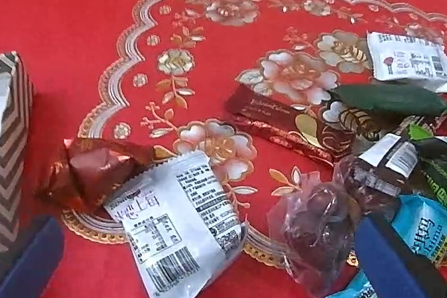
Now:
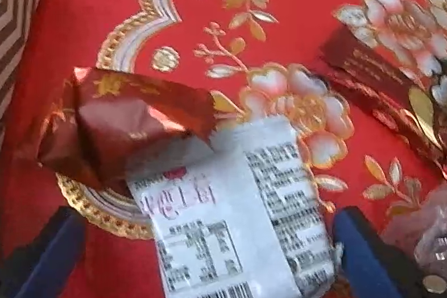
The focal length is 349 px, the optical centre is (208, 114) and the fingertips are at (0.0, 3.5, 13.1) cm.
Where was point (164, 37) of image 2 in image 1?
[119, 117]
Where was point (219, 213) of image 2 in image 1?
[162, 209]
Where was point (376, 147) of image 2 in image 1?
[277, 161]
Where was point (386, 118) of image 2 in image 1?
[280, 140]
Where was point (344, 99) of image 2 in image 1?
[248, 134]
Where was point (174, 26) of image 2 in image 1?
[125, 108]
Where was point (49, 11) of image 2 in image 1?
[40, 108]
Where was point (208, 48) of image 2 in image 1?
[149, 119]
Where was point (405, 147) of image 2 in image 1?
[301, 156]
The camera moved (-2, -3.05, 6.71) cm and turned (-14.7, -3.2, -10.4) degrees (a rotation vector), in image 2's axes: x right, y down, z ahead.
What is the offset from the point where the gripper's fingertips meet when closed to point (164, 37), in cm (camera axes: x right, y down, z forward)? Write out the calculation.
In image 1: (119, 117)
Lens distortion: small
With the camera's turn undone = (119, 117) rotated by (14.7, 3.2, 10.4) degrees = (146, 12)
Shift in y = 12 - 37 = -25 px
Pixels from centre = 12 - 114 = -102 px
Depth = (focal length * move down - pixels from centre * move ahead) / shift = (349 * (-3.05) - (-102) * 6.71) / (-25) = (-1064.45 - (-684.42)) / (-25) = -380.03 / (-25) = 15.2 cm
Right of the camera = (x - centre x) * depth / focal length = (164 - 208) * 15.2 / 349 = -1.9 cm
Down from the camera = (y - centre y) * depth / focal length = (37 - 114) * 15.2 / 349 = -3.4 cm
From the fingertips = (right, down, depth) - fingertips = (-1.9, -3.4, 15.2) - (0.0, 3.5, 13.1) = (-1.9, -6.9, 2.1) cm
Would the fingertips close on that exact spot? no
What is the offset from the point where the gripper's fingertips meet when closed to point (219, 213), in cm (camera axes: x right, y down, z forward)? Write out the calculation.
In image 1: (162, 209)
Lens distortion: small
With the camera's turn undone = (162, 209) rotated by (14.7, 3.2, 10.4) degrees = (175, 110)
Shift in y = 110 - 213 = -103 px
Pixels from centre = 110 - 114 = -4 px
Depth = (focal length * move down - pixels from centre * move ahead) / shift = (349 * (-3.05) - (-4) * 6.71) / (-103) = (-1064.45 - (-26.84)) / (-103) = -1037.61 / (-103) = 10.1 cm
Right of the camera = (x - centre x) * depth / focal length = (219 - 208) * 10.1 / 349 = 0.3 cm
Down from the camera = (y - centre y) * depth / focal length = (213 - 114) * 10.1 / 349 = 2.9 cm
From the fingertips = (right, down, depth) - fingertips = (0.3, 2.9, 10.1) - (0.0, 3.5, 13.1) = (0.3, -0.6, -3.0) cm
Would the fingertips close on that exact spot? maybe
